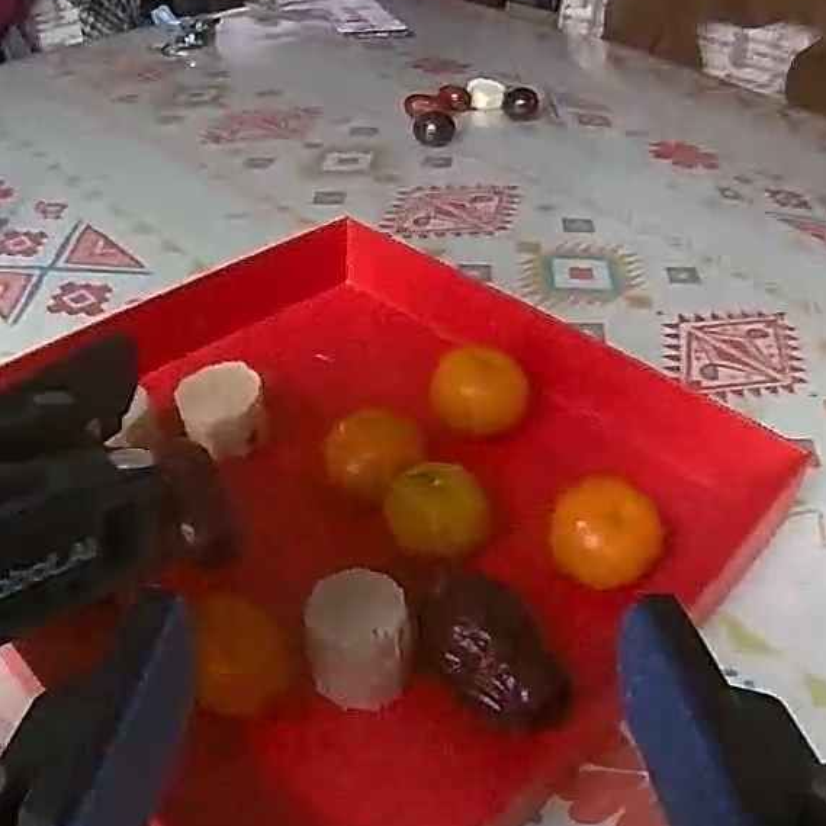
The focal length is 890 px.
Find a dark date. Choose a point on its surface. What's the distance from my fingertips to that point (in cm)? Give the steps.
Where the fingertips would meet: pixel (410, 621), depth ≈ 12.9 cm
Dark date: pixel (498, 659), depth ≈ 22.6 cm
Ahead = object depth − fingertip depth = 22.6 − 12.9 = 9.7 cm
Right of the fingertips ≈ 2.4 cm
Down from the fingertips ≈ 3.8 cm
Straight-line distance = √(ahead² + right² + down²) = √(9.7² + 2.4² + 3.8²) = 10.7 cm
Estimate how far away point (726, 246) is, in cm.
49.3
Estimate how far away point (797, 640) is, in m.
0.264
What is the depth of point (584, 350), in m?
0.340
